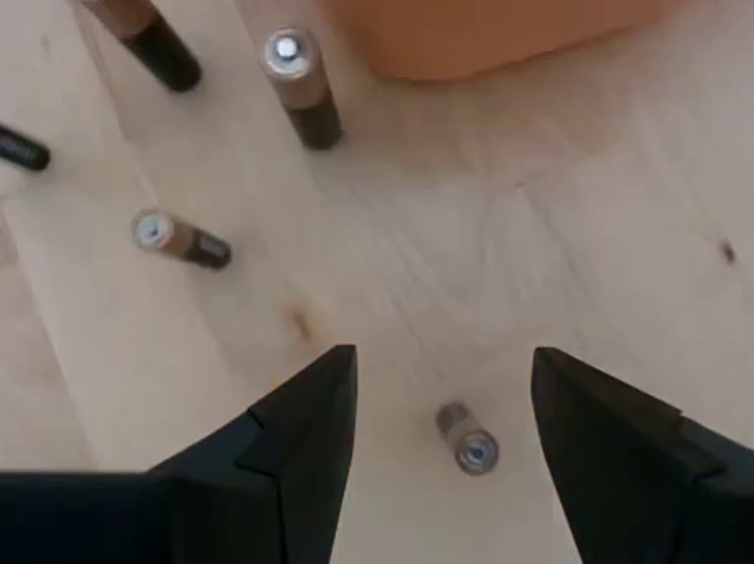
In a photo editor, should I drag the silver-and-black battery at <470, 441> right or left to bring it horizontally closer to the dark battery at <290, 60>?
left
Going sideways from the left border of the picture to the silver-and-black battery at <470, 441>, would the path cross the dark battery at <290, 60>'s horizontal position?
yes
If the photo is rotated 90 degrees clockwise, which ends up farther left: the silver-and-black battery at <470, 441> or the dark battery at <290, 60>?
the silver-and-black battery
